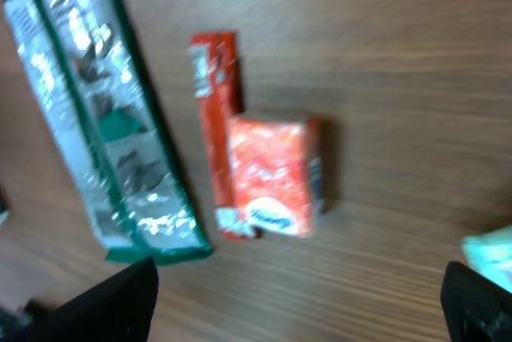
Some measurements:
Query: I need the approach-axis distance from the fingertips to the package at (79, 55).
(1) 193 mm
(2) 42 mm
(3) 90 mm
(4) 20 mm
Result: 1
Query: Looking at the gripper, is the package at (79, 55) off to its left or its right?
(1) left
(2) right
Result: 1
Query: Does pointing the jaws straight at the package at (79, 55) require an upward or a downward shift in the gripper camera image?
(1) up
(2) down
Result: 1
